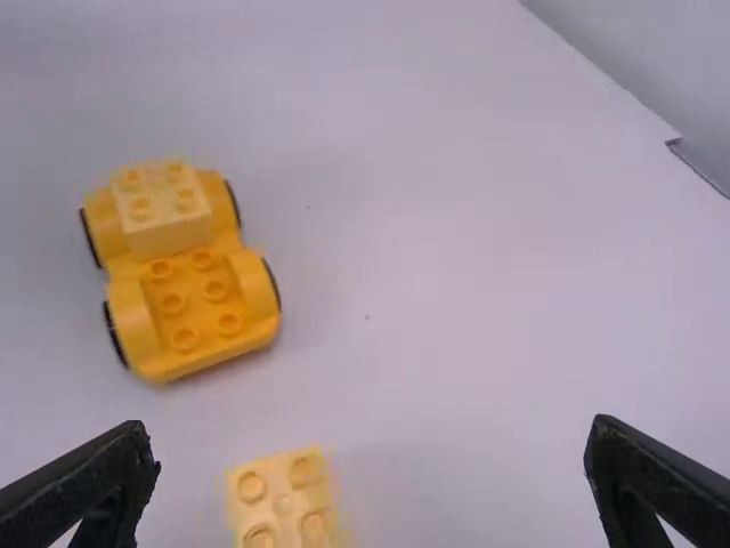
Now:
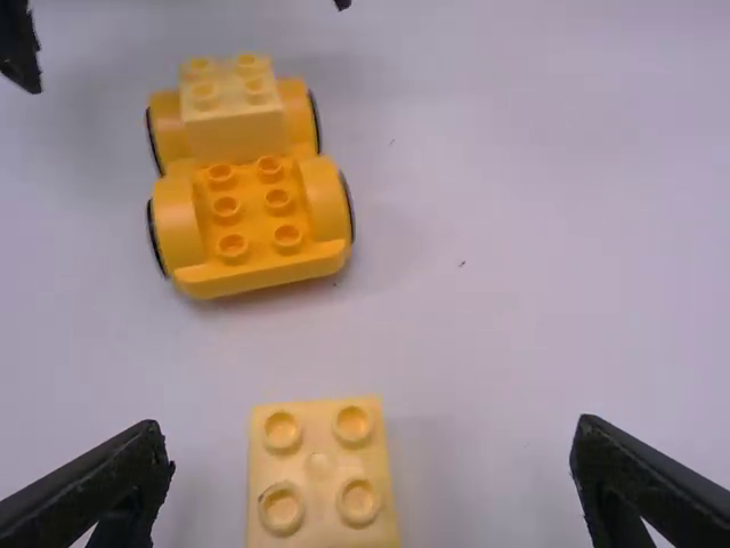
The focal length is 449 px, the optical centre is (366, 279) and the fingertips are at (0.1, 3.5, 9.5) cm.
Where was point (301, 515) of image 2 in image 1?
[275, 544]
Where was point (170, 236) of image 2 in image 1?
[131, 337]
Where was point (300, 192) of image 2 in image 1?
[233, 281]
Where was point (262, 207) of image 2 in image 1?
[203, 298]
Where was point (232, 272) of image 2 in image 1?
[187, 359]
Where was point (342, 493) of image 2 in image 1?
[302, 524]
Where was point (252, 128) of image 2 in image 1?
[185, 230]
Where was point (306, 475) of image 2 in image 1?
[274, 514]
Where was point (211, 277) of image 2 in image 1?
[171, 366]
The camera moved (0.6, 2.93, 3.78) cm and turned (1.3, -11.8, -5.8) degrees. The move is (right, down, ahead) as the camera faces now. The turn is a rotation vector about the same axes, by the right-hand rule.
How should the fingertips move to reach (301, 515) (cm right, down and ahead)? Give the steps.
In image 1: (275, 544)
Lens distortion: small
With the camera's turn undone = (275, 544) rotated by (-1.3, 11.8, 5.8) degrees = (342, 545)
Parallax in x = 342 - 301 = 41 px
Pixels from centre = 342 - 366 = -24 px
Depth = (focal length * move right - pixels from centre * move ahead) / parallax = (449 * 0.6 - (-24) * 3.78) / 41 = (269.4 - (-90.72)) / 41 = 360.12 / 41 = 8.8 cm
Right of the camera = (x - centre x) * depth / focal length = (301 - 366) * 8.8 / 449 = -1.3 cm
Down from the camera = (y - centre y) * depth / focal length = (515 - 279) * 8.8 / 449 = 4.6 cm
From the fingertips = (right, down, depth) - fingertips = (-1.3, 4.6, 8.8) - (0.1, 3.5, 9.5) = (-1.4, 1.1, -0.7) cm
Between the fingers? yes
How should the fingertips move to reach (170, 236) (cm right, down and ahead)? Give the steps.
In image 1: (131, 337)
Lens distortion: small
With the camera's turn undone = (131, 337) rotated by (-1.3, 11.8, 5.8) degrees = (234, 325)
Parallax in y = 325 - 236 = 89 px
Pixels from centre = 325 - 279 = 46 px
Depth = (focal length * move down - pixels from centre * move ahead) / parallax = (449 * 2.93 - 46 * 3.78) / 89 = (1315.57 - 173.88) / 89 = 1141.69 / 89 = 12.8 cm
Right of the camera = (x - centre x) * depth / focal length = (170 - 366) * 12.8 / 449 = -5.6 cm
Down from the camera = (y - centre y) * depth / focal length = (236 - 279) * 12.8 / 449 = -1.2 cm
From the fingertips = (right, down, depth) - fingertips = (-5.6, -1.2, 12.8) - (0.1, 3.5, 9.5) = (-5.7, -4.7, 3.3) cm
Between the fingers? no
